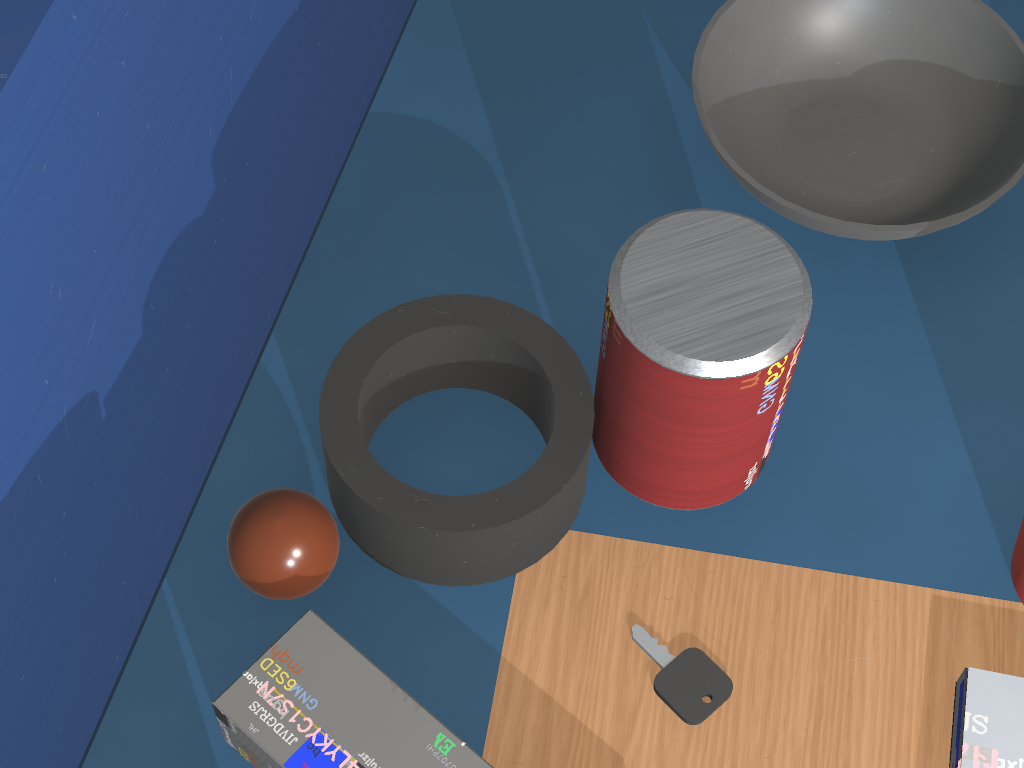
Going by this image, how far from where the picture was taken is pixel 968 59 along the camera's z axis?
0.813 metres

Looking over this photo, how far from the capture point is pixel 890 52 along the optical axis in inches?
32.66

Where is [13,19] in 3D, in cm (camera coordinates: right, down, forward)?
(-17.4, -12.7, 62.1)

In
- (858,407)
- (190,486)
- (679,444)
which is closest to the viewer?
(679,444)

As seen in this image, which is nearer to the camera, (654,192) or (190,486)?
(654,192)

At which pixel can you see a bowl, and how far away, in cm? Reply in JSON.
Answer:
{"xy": [864, 110], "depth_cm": 82.3}

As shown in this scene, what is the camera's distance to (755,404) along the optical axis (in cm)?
65.1

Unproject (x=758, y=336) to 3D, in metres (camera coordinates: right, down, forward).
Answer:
(0.087, -0.017, 0.631)

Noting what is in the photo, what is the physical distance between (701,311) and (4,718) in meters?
0.352

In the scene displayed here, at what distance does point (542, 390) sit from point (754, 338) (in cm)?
10.8

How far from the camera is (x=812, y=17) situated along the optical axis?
82.7cm

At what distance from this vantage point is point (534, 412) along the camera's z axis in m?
0.730

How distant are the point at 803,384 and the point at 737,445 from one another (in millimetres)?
88

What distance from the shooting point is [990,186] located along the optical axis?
773mm

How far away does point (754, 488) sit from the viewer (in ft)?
2.375

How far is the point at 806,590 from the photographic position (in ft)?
2.299

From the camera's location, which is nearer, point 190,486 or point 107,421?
point 107,421

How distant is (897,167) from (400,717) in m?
0.351

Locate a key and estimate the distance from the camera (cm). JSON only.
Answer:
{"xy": [685, 679], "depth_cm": 67.7}
